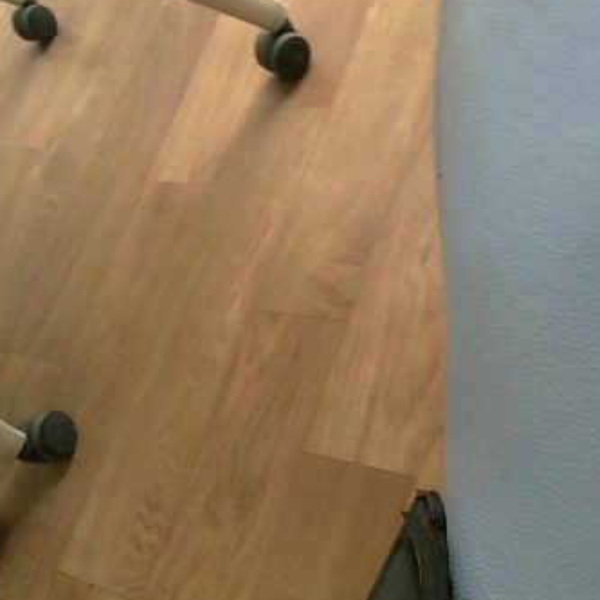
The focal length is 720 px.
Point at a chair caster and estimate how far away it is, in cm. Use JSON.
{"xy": [283, 51], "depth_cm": 72.5}
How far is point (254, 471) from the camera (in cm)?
63.4
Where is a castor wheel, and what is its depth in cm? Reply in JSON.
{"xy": [35, 20], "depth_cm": 95.4}
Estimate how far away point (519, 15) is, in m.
0.075
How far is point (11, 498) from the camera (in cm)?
73.6
